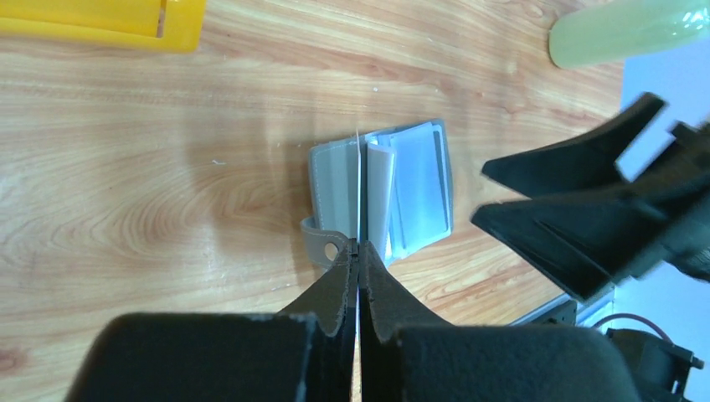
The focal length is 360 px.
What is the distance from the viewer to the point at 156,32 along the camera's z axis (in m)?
0.14

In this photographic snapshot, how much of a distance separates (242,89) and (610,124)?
0.24m

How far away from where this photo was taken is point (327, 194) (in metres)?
0.23

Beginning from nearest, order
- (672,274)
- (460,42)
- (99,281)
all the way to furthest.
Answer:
(99,281) → (460,42) → (672,274)

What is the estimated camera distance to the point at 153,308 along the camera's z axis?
18.8cm

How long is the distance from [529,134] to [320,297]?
1.311 feet

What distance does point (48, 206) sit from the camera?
157 mm

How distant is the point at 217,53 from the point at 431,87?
175mm

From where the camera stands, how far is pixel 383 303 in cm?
8.4

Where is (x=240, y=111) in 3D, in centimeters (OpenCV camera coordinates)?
(-6.9, -5.3, 20.5)

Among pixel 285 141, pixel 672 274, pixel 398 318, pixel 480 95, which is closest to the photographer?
pixel 398 318

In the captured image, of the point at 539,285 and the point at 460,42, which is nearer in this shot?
the point at 460,42

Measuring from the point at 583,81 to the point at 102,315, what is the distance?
0.58 meters

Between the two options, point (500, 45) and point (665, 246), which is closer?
point (665, 246)

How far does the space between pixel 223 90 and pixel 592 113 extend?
53.1cm

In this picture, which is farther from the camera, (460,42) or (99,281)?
(460,42)

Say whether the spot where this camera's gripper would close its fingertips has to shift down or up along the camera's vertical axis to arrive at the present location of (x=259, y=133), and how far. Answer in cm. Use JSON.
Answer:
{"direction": "up", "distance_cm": 5.9}

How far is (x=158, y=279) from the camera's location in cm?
18.8

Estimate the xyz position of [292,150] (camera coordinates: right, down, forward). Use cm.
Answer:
(-4.3, -3.4, 22.8)

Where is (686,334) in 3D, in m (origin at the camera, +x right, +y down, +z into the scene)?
(0.547, 0.219, 0.604)

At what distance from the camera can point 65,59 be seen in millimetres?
155

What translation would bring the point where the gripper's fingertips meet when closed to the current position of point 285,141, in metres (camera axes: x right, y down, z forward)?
(-0.046, -0.056, 0.075)

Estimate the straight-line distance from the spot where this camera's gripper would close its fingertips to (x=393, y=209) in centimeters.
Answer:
12.1

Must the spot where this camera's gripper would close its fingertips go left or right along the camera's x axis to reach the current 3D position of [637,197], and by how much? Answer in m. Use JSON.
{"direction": "right", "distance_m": 0.137}

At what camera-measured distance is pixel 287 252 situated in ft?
0.77

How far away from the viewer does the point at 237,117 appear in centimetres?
20.4

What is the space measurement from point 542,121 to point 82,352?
46.8 centimetres
